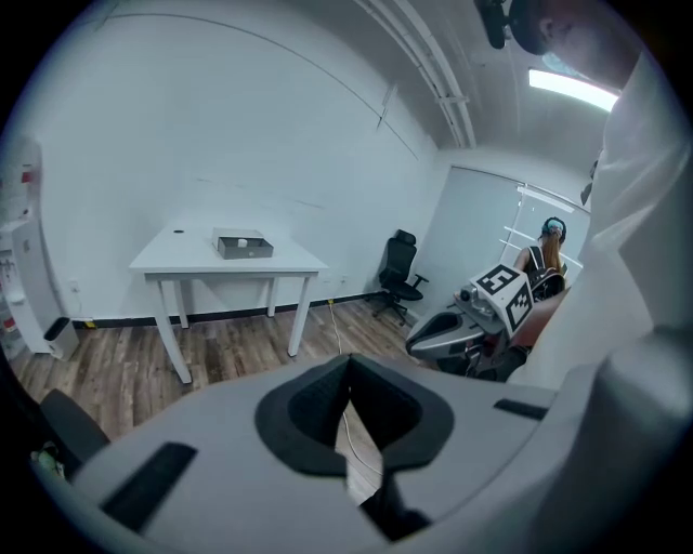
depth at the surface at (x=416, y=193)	2194 mm.
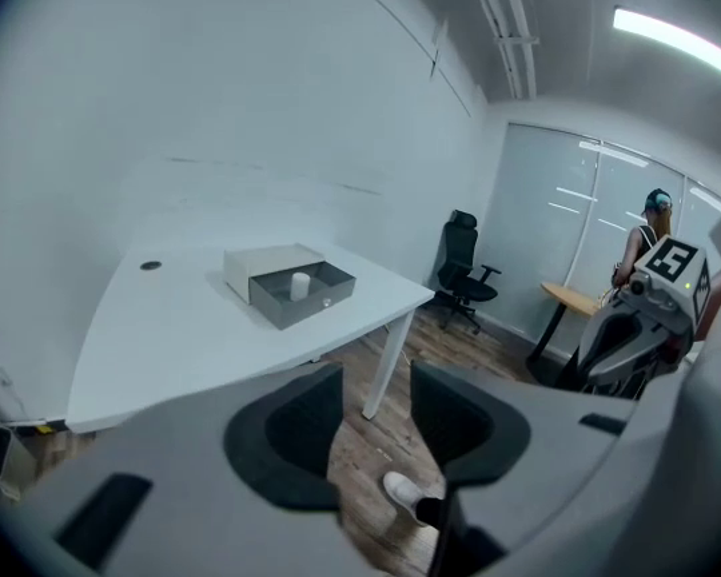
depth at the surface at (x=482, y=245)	2180 mm.
